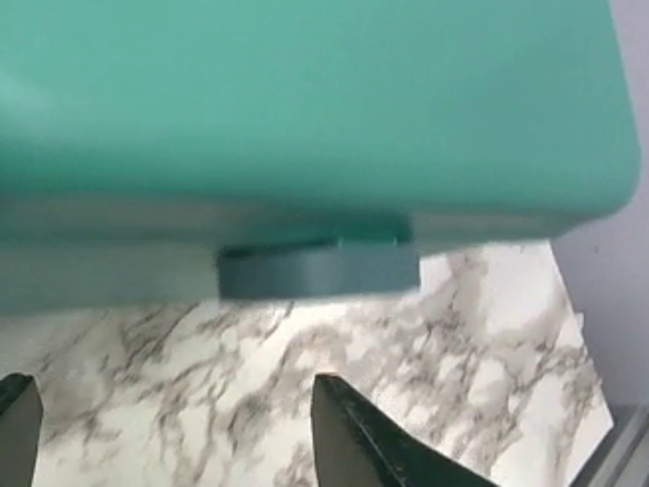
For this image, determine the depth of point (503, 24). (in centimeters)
17.9 cm from the camera.
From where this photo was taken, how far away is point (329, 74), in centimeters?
Maybe 12.9 cm.
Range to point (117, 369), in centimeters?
The camera is 26.3 cm from point (117, 369).
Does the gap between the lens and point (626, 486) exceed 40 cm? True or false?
true
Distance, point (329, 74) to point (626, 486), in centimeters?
About 49.2 cm.
